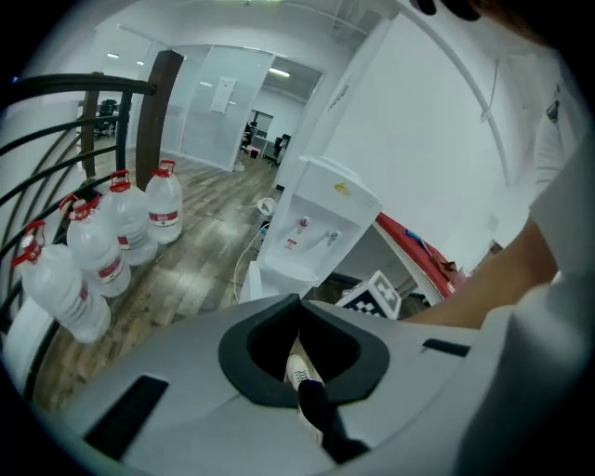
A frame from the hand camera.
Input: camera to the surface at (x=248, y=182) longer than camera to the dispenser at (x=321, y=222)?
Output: yes
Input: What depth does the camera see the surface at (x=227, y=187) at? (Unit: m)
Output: 1.961 m
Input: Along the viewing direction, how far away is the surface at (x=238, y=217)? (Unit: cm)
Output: 148.5 cm
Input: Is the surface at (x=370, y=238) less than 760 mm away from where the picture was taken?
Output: no
